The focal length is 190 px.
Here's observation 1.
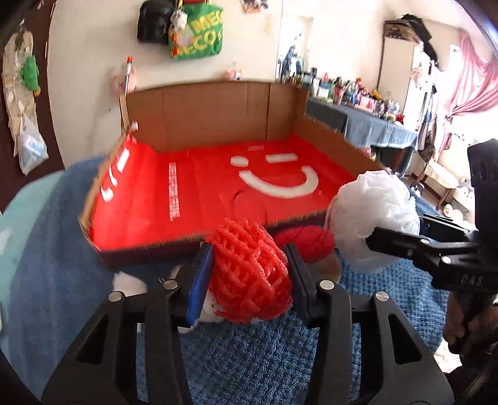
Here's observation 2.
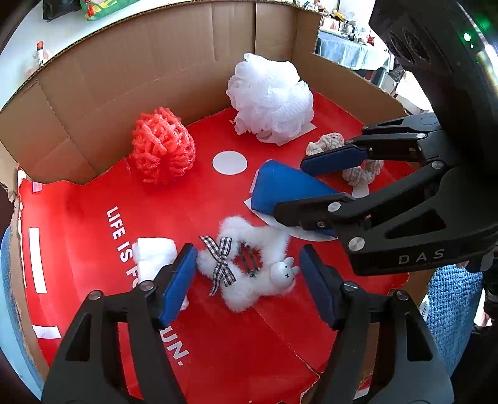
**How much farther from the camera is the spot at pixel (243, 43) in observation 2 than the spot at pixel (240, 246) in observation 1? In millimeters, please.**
53 mm

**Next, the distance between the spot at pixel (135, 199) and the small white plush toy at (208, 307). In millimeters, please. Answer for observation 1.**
around 166 mm

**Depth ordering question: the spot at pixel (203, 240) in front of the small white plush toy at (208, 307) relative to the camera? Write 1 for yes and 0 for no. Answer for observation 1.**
0

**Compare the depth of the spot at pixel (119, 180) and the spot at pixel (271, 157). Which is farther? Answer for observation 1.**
the spot at pixel (271, 157)

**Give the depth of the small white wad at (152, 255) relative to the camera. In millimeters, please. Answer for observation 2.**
around 104 mm

